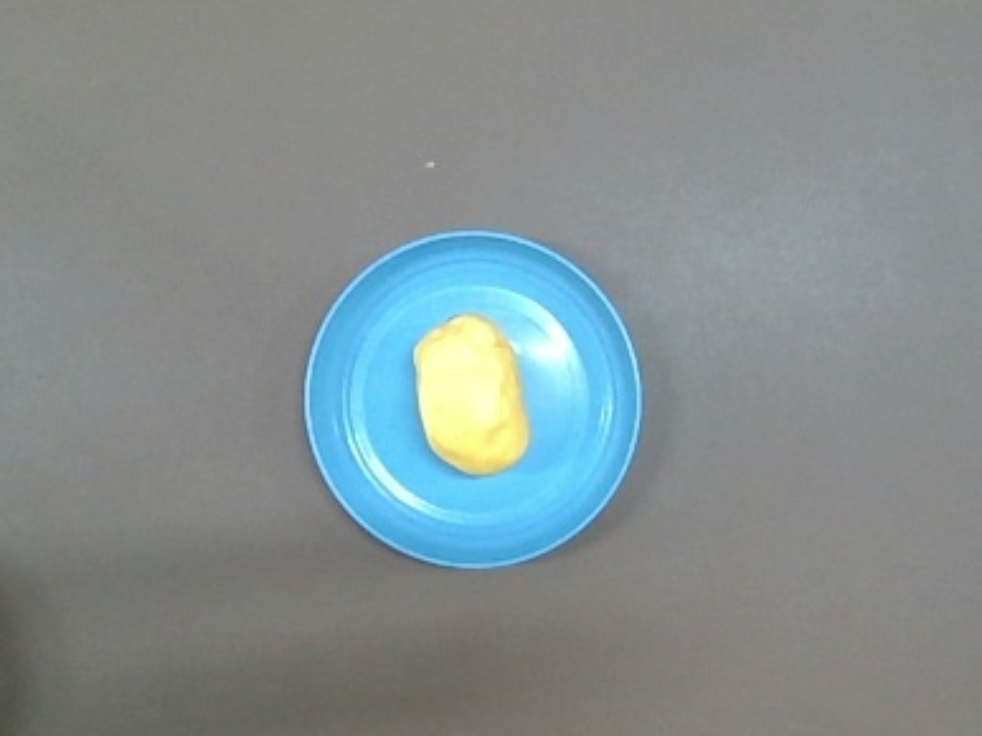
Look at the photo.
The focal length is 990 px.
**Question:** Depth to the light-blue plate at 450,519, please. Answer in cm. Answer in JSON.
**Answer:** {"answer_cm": 59.4}

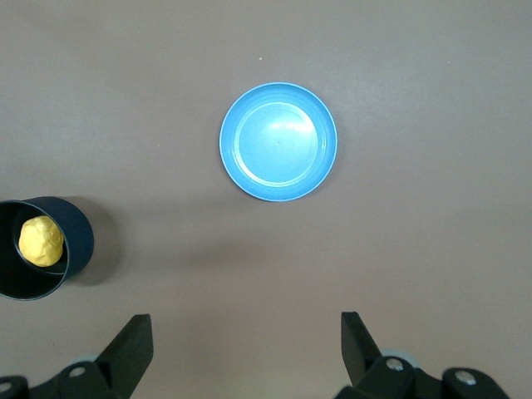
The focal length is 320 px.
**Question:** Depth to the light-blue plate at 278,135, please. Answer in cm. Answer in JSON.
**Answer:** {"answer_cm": 55.3}

